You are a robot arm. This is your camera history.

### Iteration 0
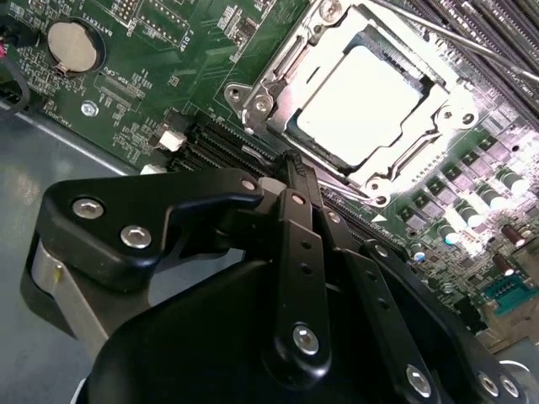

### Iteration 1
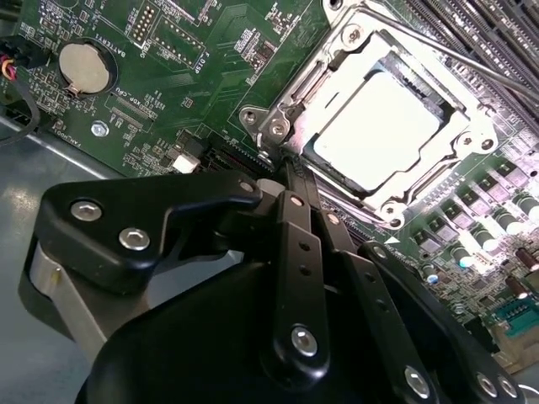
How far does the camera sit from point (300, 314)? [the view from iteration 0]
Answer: 2.8 in from the camera.
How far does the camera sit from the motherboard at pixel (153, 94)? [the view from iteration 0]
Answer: I'd estimate 6.1 in.
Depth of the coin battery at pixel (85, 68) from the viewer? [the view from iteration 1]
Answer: 5.3 in, roughly.
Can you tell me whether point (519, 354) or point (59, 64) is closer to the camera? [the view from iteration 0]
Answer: That's point (59, 64).
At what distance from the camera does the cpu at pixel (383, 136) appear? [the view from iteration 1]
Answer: 5.7 in, roughly.
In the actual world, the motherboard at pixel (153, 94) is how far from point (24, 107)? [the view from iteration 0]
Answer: About 2.1 in, straight-line.
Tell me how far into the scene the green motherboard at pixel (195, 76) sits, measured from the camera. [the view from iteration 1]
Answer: The depth is 5.6 in.
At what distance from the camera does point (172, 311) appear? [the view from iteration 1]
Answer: 2.7 in or so.
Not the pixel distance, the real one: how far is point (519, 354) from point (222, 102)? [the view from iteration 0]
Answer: Somewhere around 8.5 in.
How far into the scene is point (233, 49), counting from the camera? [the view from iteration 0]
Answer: About 5.7 in from the camera.
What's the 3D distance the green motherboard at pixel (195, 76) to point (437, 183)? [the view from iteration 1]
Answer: It's about 4.9 in.
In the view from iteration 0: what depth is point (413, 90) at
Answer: Maybe 5.6 in.
